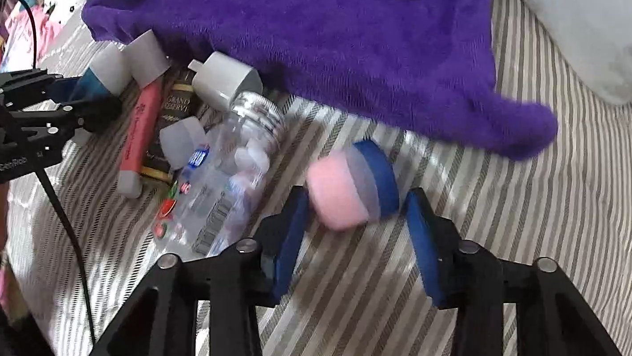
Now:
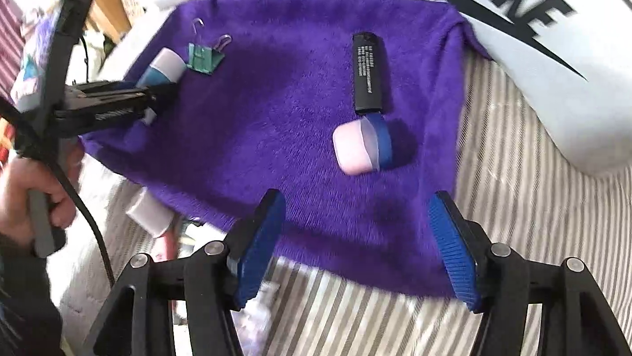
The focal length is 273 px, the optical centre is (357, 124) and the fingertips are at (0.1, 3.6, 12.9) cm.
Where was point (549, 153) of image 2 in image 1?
[563, 69]
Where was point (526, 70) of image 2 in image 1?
out of view
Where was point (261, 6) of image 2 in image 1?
out of view
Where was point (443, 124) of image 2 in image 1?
[475, 1]
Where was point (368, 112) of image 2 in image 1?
out of view
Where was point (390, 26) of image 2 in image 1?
out of view
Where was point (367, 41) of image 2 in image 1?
out of view
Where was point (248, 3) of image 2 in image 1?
out of view
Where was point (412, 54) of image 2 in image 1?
out of view
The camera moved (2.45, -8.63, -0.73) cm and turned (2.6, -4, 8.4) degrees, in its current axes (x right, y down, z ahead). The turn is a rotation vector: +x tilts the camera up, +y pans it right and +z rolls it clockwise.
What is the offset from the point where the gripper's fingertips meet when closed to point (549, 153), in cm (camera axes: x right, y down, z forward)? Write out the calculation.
In image 1: (563, 69)
Lens distortion: too large to triangulate
Estimated depth ≈ 17.3 cm
Right of the camera ≈ 14.8 cm
Down from the camera ≈ 2.3 cm
Offset = (right, down, depth) − fingertips = (14.8, 2.3, 17.3) − (0.1, 3.6, 12.9) = (14.7, -1.3, 4.4) cm
If I closed now, would that point be between the fingertips? no
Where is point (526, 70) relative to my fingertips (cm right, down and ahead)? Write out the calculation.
In image 1: out of view, so can't triangulate
Estimated depth ≈ 16.6 cm
Right of the camera ≈ 12.1 cm
Down from the camera ≈ -3.8 cm
Offset = (right, down, depth) − fingertips = (12.1, -3.8, 16.6) − (0.1, 3.6, 12.9) = (12.0, -7.4, 3.7) cm
If I closed now, would that point be between the fingertips? no
